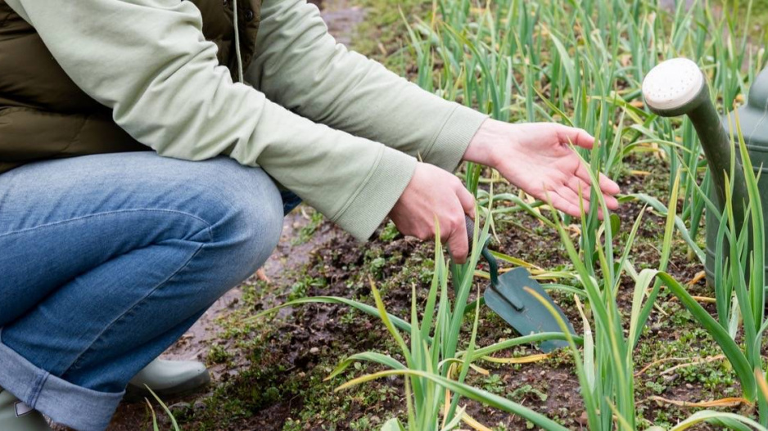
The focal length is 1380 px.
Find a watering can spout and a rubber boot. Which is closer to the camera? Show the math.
Watering can spout: pixel (703, 115), depth ≈ 136.6 cm
Rubber boot: pixel (167, 379), depth ≈ 172.1 cm
Comparison: 136.6 < 172.1
Closer: watering can spout
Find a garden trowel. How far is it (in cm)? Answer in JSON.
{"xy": [521, 300], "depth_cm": 157.8}
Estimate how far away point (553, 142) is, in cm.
156.6
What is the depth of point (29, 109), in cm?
142.8
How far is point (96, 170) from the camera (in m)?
1.438
